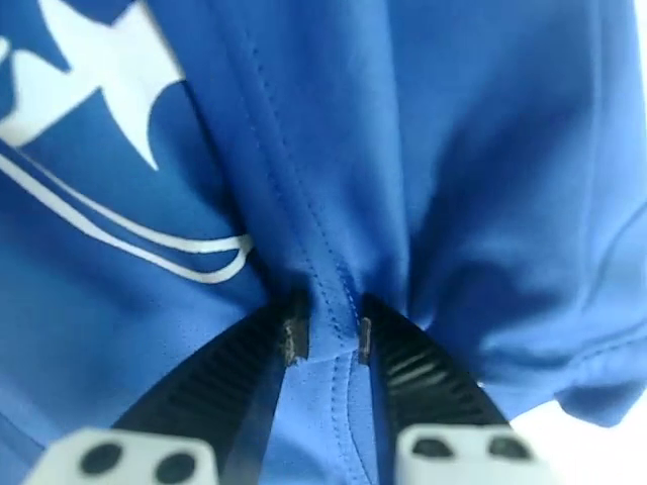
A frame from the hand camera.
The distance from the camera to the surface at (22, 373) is 119 mm.
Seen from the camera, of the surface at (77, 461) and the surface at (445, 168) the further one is the surface at (445, 168).
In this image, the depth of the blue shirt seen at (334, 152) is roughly 106 mm.
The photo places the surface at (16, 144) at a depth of 103 mm.
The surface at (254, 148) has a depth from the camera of 105 mm.
